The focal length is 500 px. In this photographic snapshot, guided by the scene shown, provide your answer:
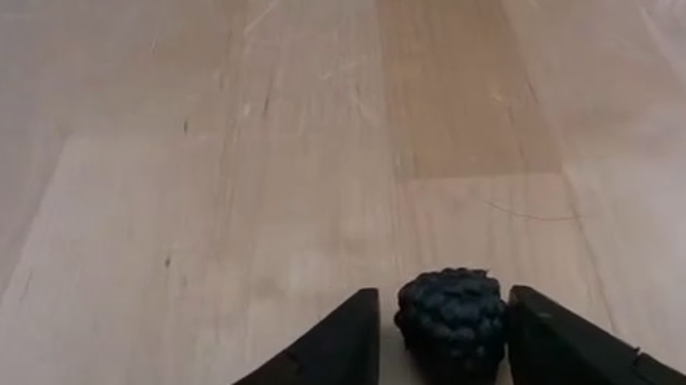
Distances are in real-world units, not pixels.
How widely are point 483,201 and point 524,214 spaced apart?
0.035 ft

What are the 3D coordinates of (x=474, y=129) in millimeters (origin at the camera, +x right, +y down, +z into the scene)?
(38, -18, 144)

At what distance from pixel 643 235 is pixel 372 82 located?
89 millimetres

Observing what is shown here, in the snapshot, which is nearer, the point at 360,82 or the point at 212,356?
the point at 212,356

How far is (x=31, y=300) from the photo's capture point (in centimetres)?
11.9

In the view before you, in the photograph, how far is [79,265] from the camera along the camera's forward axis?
124 mm

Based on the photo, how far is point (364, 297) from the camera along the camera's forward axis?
0.328 ft

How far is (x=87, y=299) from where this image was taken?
11.8 cm

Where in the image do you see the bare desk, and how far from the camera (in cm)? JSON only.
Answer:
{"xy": [200, 175], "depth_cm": 13.9}

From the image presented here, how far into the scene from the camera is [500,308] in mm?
95

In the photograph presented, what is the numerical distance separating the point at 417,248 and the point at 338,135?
0.04m

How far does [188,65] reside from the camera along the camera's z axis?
168 millimetres

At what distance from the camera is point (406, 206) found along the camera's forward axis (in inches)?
5.06

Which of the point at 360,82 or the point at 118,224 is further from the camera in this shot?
the point at 360,82

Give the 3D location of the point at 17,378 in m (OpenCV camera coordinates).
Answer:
(-0.067, 0.039, 0.108)

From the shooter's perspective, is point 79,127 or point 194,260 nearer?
point 194,260

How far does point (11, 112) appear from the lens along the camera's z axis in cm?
16.0

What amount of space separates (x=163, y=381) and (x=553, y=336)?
3.08 inches
